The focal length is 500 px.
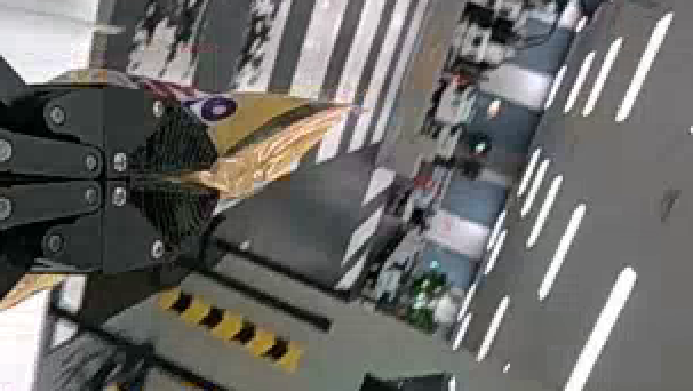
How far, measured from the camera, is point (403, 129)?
23.153 feet

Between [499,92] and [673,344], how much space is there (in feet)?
37.240

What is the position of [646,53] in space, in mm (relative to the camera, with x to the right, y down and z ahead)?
(3655, -1731, 5762)

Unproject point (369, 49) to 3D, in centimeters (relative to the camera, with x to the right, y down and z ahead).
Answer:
(20.9, -129.7, 433.7)

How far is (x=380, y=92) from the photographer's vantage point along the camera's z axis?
5361mm

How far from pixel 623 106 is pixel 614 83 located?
1.232m

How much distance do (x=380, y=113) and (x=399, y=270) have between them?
5.201 metres

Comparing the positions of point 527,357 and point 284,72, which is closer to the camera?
point 284,72

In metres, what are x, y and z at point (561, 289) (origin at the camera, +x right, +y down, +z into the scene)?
(2.468, 1.075, 5.578)

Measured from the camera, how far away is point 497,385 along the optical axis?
9.130 ft

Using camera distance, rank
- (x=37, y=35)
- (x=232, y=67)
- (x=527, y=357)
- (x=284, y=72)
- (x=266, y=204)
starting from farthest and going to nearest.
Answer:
(x=527, y=357) → (x=266, y=204) → (x=284, y=72) → (x=232, y=67) → (x=37, y=35)

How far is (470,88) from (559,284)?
4651 mm

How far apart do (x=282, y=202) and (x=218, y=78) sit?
164.1 cm

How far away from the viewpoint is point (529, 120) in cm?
1315.7

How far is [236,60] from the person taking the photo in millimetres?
2435

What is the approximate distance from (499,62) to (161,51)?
8.714 m

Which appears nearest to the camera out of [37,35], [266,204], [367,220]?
[37,35]

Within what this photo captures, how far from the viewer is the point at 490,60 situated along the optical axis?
938.7cm

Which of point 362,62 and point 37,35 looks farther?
point 362,62

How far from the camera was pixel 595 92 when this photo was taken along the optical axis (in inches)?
303.48

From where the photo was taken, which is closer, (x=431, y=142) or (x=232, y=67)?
(x=232, y=67)

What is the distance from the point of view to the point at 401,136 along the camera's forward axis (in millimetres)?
7125

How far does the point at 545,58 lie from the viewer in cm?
1278.2
